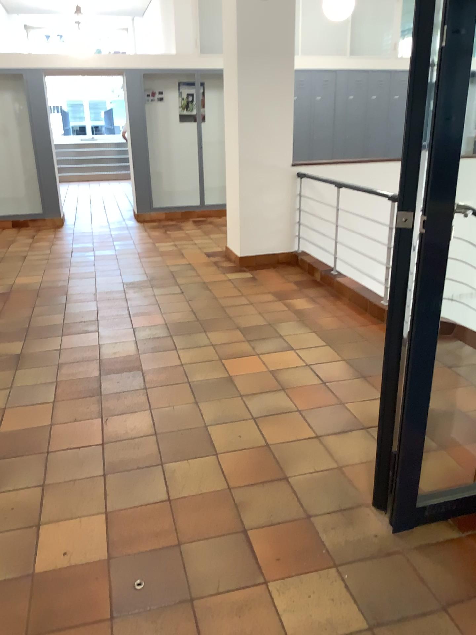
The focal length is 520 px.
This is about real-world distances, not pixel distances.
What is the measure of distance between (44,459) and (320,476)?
4.15ft

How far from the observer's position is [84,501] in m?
2.16

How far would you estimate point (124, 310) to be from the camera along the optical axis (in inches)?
172

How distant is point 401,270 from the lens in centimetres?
175

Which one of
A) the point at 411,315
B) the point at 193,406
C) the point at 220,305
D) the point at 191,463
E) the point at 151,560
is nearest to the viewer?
the point at 411,315

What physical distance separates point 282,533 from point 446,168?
4.57 feet

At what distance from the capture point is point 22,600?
1708 mm

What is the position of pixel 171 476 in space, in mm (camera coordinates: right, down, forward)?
(-289, 727, 2303)

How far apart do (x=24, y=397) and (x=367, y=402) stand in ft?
6.33

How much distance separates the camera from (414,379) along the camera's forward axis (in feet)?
5.89

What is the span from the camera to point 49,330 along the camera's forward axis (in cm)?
398

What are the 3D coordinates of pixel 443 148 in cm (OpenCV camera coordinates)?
(59, -46, 151)

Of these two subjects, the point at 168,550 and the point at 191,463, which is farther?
the point at 191,463

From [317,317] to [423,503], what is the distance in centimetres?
220

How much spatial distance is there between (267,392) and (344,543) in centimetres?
118

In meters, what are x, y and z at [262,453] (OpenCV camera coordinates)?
(0.12, 0.67, 2.44)

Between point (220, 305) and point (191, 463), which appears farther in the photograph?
point (220, 305)

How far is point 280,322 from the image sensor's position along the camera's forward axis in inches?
158

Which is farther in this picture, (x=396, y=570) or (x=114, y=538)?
(x=114, y=538)

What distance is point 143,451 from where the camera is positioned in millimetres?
2480

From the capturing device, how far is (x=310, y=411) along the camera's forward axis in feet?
9.15

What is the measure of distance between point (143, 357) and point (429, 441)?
1.85 metres

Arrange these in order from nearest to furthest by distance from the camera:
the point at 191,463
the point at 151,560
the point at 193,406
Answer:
the point at 151,560
the point at 191,463
the point at 193,406
